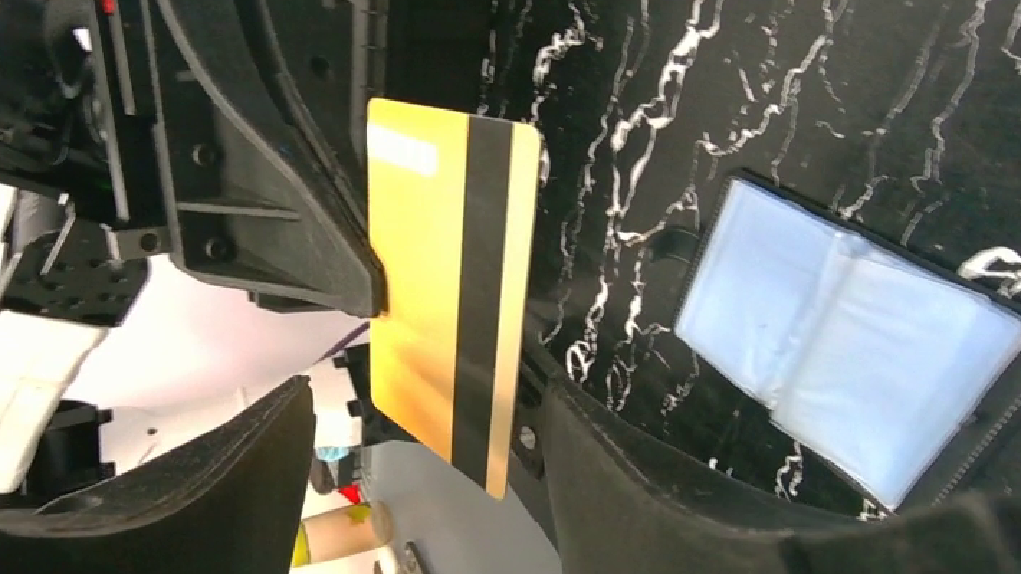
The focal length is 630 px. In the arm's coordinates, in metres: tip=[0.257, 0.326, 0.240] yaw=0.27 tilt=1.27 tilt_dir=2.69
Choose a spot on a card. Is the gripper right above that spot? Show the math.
Card: at (449, 284)
Where the gripper would land: (438, 382)
Error right in the image ≈ 0.007 m
Error up in the image ≈ 0.025 m
Image right, in the arm's axes = (cos(yaw), sin(yaw)) = (cos(0.27), sin(0.27)) = (0.964, 0.267)
Image up, in the arm's axes = (-sin(yaw), cos(yaw)) = (-0.267, 0.964)
Move = error right × image right + error up × image up = 0.007 × (0.964, 0.267) + 0.025 × (-0.267, 0.964) = (0.000, 0.026) m
Goal = tip + move = (0.257, 0.326) + (0.000, 0.026) = (0.257, 0.352) m
Distance to move = √(0.000² + 0.026²) = 0.026 m
Lined up (within 0.02 m)? 0.026 ≥ 0.02, so no
